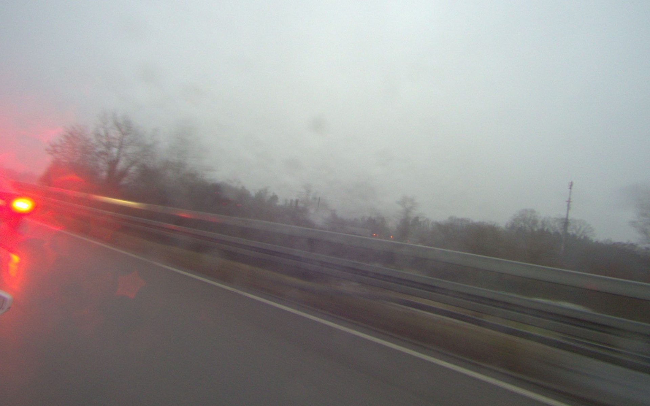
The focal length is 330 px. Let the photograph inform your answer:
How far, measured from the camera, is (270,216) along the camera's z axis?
10983 millimetres

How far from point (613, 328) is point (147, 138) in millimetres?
49747

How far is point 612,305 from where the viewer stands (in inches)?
177

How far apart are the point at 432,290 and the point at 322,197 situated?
162ft

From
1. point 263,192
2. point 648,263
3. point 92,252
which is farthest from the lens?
point 648,263

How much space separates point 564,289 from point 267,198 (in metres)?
10.3

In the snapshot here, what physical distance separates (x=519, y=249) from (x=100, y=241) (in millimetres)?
31560

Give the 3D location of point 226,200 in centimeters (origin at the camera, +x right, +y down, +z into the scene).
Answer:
(-389, -43, 1307)

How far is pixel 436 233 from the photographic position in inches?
197

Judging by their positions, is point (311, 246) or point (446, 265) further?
point (311, 246)

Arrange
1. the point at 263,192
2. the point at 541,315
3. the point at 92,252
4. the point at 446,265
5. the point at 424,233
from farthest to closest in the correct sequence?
1. the point at 541,315
2. the point at 263,192
3. the point at 92,252
4. the point at 424,233
5. the point at 446,265

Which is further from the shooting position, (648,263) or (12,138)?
(648,263)

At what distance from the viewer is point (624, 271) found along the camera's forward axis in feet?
120

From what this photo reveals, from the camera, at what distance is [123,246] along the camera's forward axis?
28.1 feet

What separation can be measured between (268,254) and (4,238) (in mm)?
6209

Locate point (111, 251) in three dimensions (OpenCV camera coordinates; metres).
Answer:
(-5.09, 0.91, 7.91)

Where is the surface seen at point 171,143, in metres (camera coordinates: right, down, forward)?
(-9.42, -3.98, 20.24)

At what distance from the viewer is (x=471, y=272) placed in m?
4.67

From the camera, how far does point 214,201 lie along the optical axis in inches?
544

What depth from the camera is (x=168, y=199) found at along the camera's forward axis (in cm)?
1467

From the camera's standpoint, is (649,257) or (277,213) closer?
(277,213)

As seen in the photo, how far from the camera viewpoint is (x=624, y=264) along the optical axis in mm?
36585

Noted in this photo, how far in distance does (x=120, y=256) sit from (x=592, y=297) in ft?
28.2
